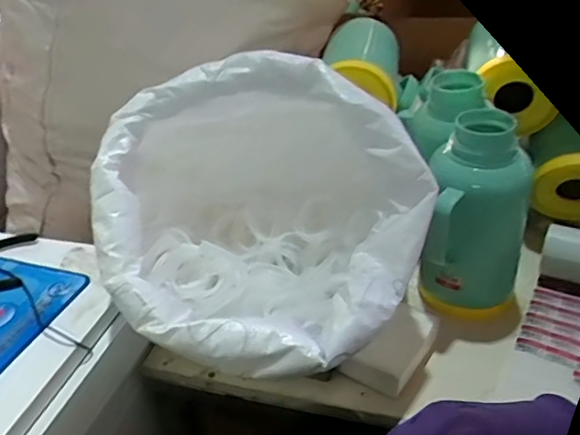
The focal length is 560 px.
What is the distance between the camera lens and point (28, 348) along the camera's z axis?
629 millimetres

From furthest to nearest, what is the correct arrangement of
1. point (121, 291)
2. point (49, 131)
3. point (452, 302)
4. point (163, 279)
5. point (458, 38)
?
point (458, 38)
point (49, 131)
point (452, 302)
point (163, 279)
point (121, 291)

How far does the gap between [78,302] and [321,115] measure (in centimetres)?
37.3

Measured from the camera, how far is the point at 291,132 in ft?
2.257

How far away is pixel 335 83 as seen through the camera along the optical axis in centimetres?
63.3

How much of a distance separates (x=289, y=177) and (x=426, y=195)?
18.1 centimetres

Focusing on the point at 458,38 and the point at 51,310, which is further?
the point at 458,38

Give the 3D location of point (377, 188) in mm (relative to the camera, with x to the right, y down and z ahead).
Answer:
(98, -33, 634)

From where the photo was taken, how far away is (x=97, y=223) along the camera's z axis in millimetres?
595

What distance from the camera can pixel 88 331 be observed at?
645 millimetres

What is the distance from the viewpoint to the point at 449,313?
2.562 feet

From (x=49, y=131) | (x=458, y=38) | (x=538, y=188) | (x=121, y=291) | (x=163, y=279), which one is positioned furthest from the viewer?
(x=458, y=38)

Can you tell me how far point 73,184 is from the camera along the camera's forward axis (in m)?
1.073

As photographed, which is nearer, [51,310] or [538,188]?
[51,310]

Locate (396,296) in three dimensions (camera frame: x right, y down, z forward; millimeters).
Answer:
(110, 82, 586)

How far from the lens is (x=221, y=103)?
0.695 m

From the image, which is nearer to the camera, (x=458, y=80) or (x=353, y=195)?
(x=353, y=195)

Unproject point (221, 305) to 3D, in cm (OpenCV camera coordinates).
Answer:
(-7.9, 10.2, 65.1)

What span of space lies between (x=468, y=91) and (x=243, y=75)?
1.050 feet

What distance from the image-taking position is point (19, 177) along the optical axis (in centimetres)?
111.5

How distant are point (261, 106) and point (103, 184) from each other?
208 millimetres

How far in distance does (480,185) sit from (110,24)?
0.605 metres

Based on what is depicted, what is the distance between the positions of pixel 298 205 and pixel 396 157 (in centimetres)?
16.1
